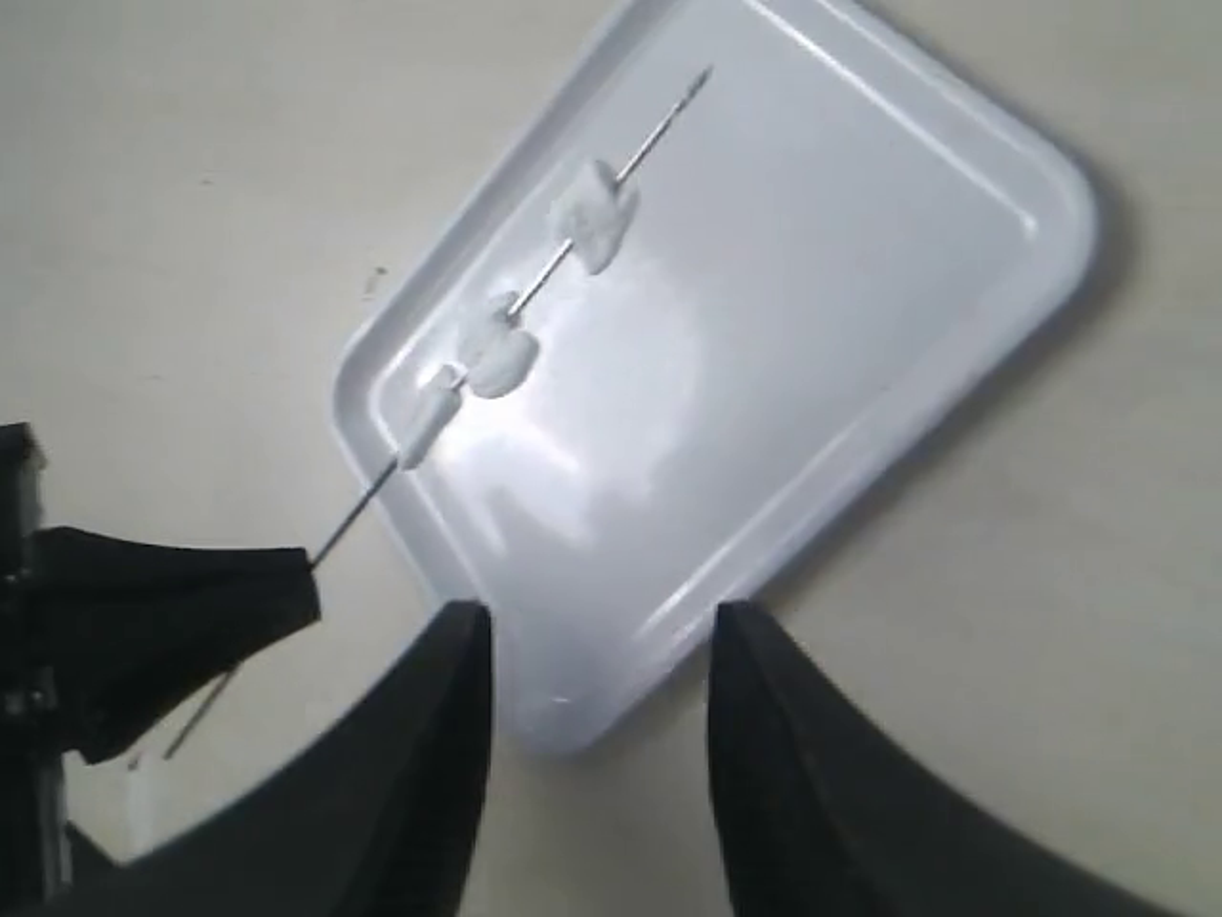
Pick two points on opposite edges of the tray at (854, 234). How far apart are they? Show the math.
True size ~ 25.2 cm
Edge pixels: (413, 560), (938, 65)
Apparent size = sqrt((938 - 413)**2 + (560 - 65)**2) = 722 px
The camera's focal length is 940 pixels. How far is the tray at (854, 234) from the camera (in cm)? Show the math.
Depth = focal length * true size / apparent size = 940 * 25.2 / 722 = 32.8 cm
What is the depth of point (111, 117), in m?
0.549
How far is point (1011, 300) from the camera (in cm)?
26.8
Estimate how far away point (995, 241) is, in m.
0.275
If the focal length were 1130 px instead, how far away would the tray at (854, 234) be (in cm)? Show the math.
Depth = focal length * true size / apparent size = 1130 * 25.2 / 722 = 39.4 cm
